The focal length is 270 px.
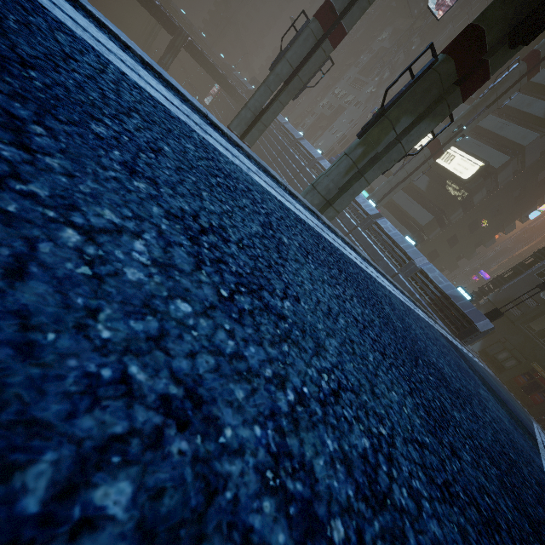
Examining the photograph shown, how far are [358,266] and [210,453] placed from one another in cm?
338

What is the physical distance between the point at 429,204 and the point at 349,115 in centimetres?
2750

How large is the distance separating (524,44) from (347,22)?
11.4m

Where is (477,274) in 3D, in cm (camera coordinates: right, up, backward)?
(4282, -45, -5697)

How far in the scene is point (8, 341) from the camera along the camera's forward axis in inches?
13.7

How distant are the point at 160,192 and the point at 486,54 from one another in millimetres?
14203

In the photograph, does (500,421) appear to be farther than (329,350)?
Yes

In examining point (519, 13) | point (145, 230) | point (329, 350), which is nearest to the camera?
point (145, 230)

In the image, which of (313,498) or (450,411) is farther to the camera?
(450,411)

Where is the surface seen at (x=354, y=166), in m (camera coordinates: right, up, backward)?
(3.37, 4.35, -11.17)

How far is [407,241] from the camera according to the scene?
22.2 metres

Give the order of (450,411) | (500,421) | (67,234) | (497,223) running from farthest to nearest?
(497,223) → (500,421) → (450,411) → (67,234)

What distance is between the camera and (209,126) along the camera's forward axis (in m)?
2.60

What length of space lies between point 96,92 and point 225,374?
1.22m

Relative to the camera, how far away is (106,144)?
87 centimetres

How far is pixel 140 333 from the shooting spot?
1.63 ft

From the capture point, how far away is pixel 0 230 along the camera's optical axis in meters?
0.44

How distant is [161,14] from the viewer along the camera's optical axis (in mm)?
38062

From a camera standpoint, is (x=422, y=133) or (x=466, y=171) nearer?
(x=422, y=133)

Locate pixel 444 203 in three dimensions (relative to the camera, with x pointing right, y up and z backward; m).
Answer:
(20.00, 7.99, -31.77)

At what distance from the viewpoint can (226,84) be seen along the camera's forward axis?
46.1 metres

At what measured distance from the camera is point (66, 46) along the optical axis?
1178mm

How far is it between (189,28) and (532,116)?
72714 millimetres
